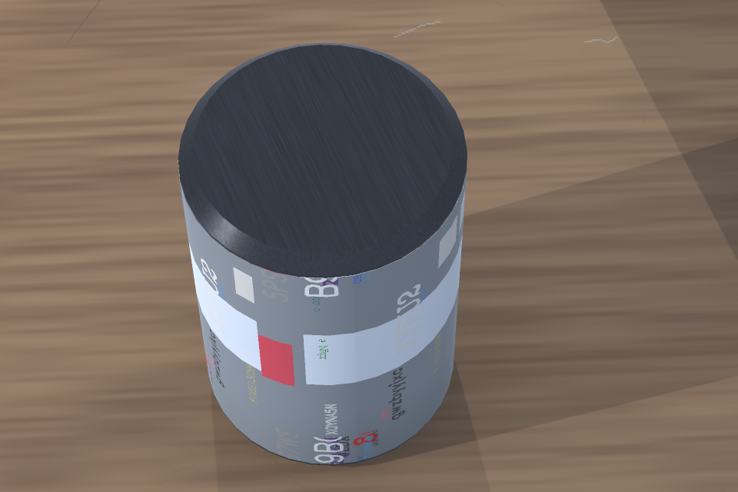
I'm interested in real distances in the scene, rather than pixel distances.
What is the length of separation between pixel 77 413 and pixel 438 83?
0.17 meters

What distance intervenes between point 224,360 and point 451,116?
0.10 meters

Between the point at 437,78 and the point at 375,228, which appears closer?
the point at 375,228

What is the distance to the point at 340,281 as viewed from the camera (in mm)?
461

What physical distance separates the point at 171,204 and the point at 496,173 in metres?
0.10

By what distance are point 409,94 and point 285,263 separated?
0.06m

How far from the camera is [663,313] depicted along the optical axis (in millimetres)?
576

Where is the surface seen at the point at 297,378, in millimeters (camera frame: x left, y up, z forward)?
(19, -36, 502)

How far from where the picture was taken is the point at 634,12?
0.64 m

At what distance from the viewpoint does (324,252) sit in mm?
457

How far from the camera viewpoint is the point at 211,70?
63.0cm

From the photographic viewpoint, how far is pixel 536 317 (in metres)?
0.57

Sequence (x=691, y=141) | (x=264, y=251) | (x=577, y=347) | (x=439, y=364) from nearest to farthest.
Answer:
(x=264, y=251)
(x=439, y=364)
(x=577, y=347)
(x=691, y=141)

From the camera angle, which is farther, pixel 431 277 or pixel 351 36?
pixel 351 36

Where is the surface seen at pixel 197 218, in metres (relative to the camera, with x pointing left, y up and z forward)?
(0.043, 0.007, 0.467)

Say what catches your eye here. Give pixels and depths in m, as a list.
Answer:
- can (326,247): 0.458 m

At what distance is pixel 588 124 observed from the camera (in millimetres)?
616

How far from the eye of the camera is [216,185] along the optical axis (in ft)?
1.54
